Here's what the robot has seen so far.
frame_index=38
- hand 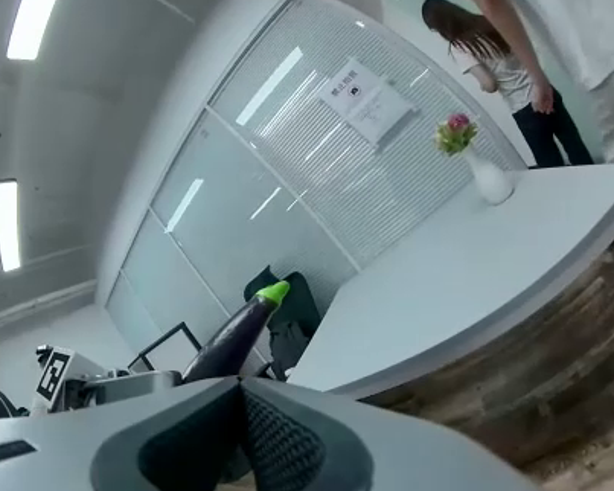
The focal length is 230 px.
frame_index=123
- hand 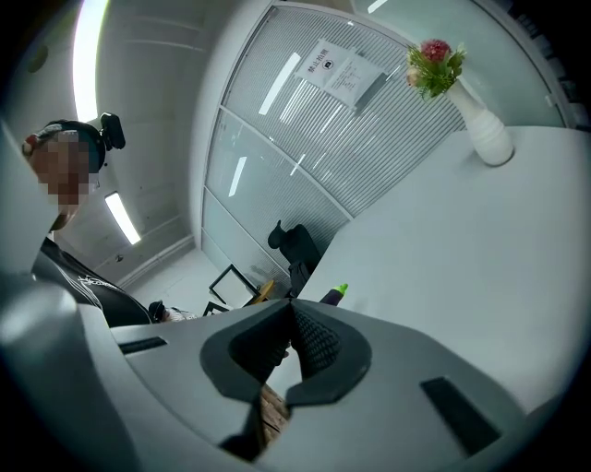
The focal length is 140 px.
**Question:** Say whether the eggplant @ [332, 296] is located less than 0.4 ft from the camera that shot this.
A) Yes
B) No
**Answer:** B

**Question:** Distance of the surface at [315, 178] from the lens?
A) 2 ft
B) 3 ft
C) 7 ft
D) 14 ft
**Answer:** B

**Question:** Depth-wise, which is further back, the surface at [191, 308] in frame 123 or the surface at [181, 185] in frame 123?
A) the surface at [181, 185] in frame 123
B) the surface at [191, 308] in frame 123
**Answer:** B

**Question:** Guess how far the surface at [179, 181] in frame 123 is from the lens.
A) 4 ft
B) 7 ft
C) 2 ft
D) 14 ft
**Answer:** B

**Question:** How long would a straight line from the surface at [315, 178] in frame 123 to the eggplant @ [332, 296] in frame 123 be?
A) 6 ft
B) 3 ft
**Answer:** B

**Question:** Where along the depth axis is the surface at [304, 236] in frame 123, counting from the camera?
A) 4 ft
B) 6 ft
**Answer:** A

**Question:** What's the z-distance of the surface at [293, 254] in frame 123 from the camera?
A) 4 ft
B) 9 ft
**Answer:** A

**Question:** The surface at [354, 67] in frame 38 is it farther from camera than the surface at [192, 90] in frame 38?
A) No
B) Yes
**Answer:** A

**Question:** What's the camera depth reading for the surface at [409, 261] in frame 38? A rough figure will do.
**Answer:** 3 ft.

